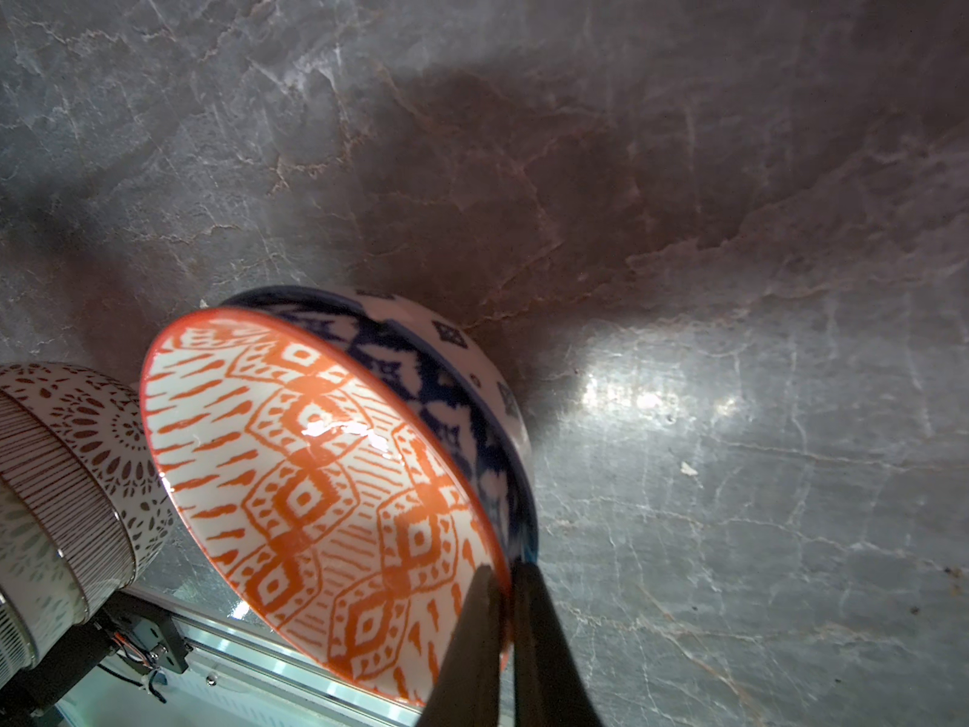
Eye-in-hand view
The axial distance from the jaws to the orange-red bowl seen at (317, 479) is 5.6 centimetres.
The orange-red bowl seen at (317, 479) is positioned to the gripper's left.
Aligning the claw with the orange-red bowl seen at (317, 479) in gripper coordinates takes 7.1 centimetres left and 2.1 centimetres down.
